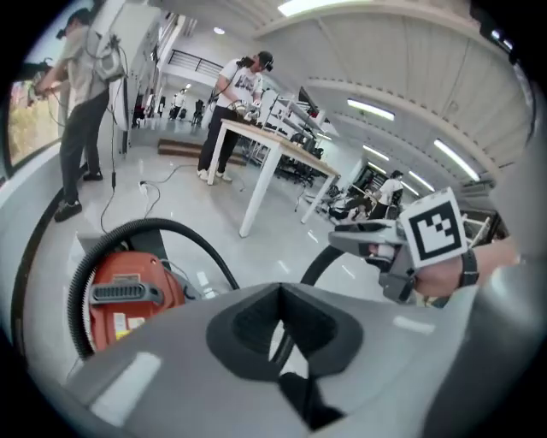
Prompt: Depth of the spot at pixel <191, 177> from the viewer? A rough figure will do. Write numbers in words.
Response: One hundred thirty-seven centimetres

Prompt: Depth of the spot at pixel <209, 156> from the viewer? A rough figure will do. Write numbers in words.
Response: One hundred thirty-five centimetres

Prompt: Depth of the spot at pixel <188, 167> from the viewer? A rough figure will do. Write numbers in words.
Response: One hundred fifty-five centimetres

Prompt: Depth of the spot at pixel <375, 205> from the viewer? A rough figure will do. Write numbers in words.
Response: Two hundred fifty-eight centimetres

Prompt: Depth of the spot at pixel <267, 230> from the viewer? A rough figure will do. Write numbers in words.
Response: One hundred twenty centimetres

